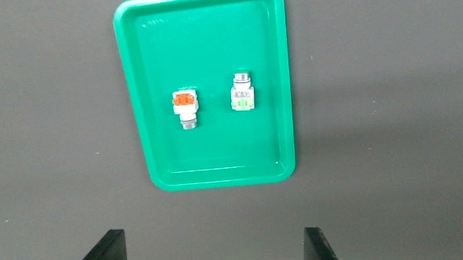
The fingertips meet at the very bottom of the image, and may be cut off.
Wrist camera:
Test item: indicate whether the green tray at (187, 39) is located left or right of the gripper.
Left
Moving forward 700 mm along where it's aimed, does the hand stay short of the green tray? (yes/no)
No
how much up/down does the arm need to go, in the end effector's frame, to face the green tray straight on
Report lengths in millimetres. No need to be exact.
181 mm up
